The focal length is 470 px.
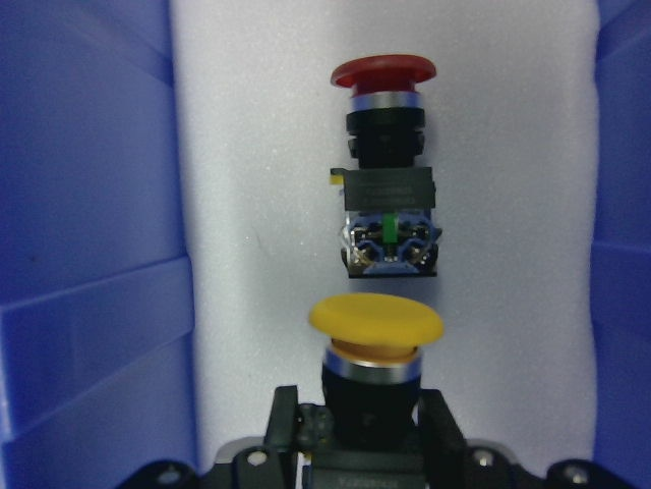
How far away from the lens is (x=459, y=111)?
0.640 feet

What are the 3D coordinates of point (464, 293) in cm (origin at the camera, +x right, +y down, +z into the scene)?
(5.8, 2.0, 20.1)

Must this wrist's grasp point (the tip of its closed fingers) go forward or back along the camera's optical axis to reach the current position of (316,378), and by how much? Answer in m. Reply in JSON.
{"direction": "forward", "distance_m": 0.048}

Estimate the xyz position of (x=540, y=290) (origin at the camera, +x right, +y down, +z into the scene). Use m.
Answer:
(0.089, 0.019, 0.198)

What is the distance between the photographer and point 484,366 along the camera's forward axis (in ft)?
0.66

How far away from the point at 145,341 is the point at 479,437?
144mm

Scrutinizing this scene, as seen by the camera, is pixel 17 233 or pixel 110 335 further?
pixel 110 335

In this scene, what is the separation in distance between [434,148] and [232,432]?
6.01 inches

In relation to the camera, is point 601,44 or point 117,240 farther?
point 601,44

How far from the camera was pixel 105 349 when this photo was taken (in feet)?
0.47

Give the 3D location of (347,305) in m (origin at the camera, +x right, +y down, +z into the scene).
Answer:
(0.006, 0.019, 0.155)

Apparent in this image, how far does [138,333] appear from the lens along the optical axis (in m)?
0.16

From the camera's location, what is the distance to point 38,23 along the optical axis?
0.396ft

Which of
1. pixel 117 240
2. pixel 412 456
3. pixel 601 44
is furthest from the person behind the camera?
pixel 601 44

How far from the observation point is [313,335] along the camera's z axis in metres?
0.21

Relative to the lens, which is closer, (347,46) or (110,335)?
(110,335)

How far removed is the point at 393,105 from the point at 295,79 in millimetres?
54

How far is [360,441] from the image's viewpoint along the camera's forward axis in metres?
0.14

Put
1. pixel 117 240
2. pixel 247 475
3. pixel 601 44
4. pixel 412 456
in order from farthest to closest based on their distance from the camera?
pixel 601 44 > pixel 117 240 > pixel 412 456 > pixel 247 475

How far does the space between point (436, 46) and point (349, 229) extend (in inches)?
3.41

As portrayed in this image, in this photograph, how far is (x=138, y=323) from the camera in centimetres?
16.2

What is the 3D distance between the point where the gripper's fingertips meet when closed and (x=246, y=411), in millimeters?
72

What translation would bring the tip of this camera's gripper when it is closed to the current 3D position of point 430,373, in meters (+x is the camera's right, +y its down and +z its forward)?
(0.032, -0.003, 0.044)

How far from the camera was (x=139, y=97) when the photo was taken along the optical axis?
173mm

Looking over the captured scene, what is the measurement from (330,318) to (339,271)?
0.190 ft

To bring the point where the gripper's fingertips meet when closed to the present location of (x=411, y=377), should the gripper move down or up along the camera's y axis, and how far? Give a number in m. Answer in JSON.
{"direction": "up", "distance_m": 0.019}

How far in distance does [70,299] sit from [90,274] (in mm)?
13
